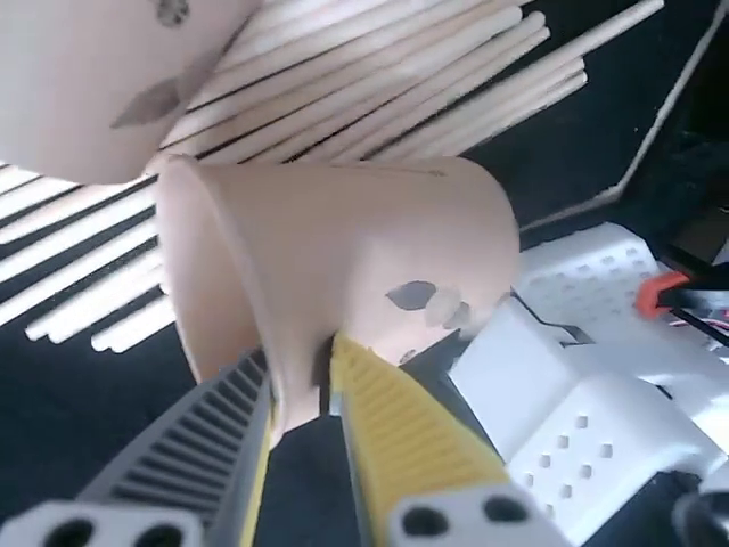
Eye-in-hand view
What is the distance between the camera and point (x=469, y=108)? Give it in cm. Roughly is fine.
About 18cm.
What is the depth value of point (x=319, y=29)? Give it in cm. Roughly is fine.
About 16cm.
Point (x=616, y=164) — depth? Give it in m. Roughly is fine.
About 0.21m.
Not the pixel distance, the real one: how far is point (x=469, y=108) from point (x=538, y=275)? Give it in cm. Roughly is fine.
About 8cm.
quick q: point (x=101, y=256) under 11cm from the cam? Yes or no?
No.
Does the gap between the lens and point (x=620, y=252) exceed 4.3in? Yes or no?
Yes.
